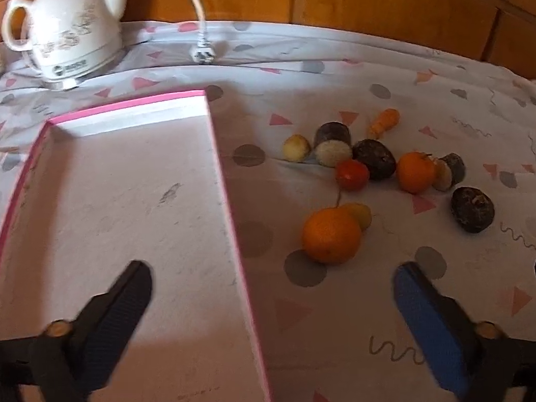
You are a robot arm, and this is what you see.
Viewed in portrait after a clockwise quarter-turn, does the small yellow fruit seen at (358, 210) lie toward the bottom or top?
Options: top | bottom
bottom
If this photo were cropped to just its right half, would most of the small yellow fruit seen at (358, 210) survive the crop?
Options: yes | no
yes
